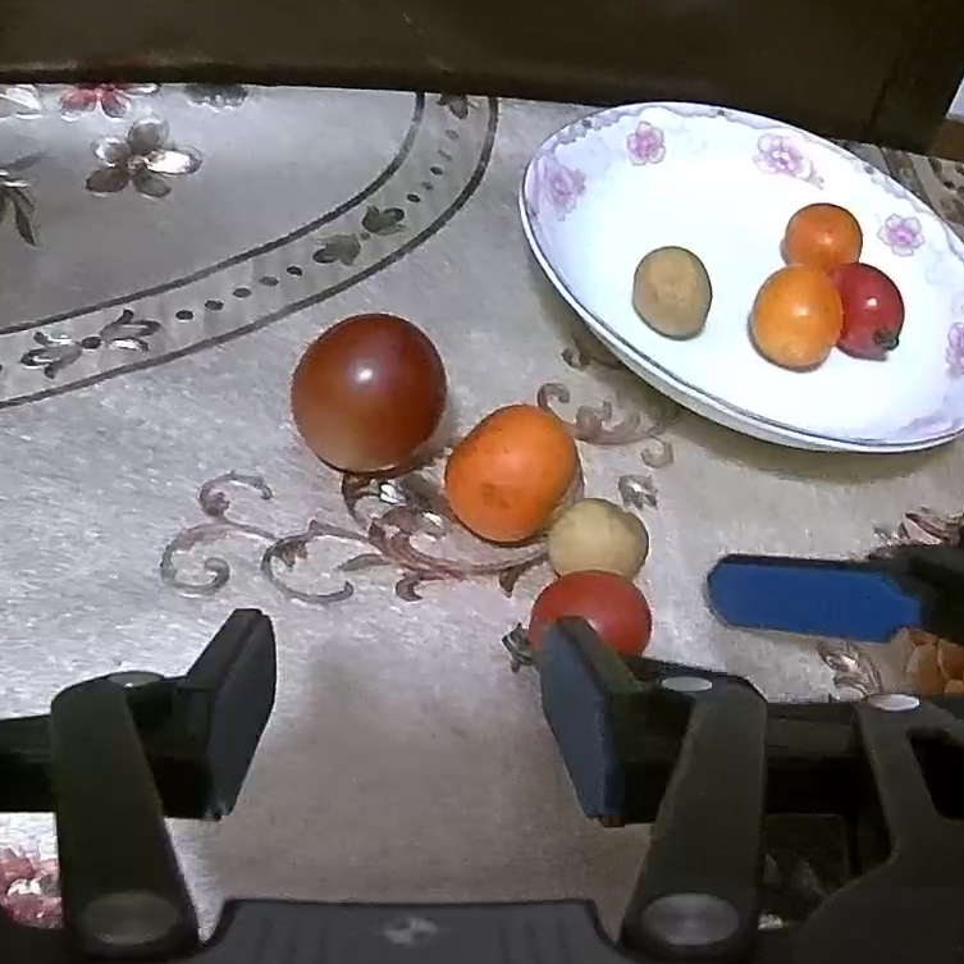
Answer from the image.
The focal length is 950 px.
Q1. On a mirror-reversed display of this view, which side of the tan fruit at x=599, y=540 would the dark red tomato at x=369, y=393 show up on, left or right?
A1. right

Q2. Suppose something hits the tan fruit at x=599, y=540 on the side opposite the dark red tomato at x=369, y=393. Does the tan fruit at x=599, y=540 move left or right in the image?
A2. left

